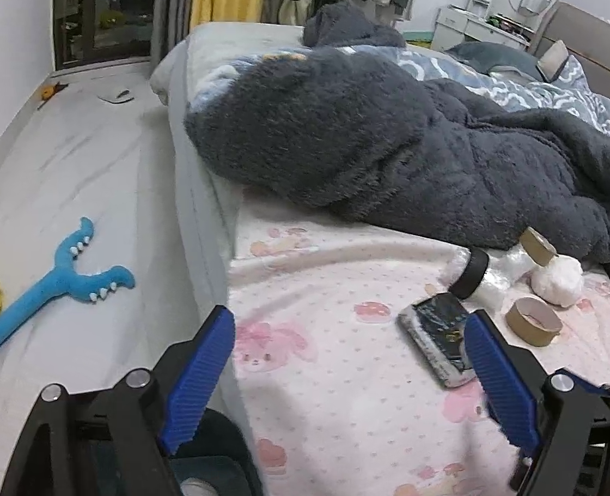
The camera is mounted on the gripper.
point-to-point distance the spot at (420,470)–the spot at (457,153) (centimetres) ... 32
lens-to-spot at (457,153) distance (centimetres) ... 35
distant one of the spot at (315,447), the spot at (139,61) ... spot at (139,61)
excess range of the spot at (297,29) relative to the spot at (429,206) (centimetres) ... 69
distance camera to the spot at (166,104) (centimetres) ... 125
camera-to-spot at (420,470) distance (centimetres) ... 17
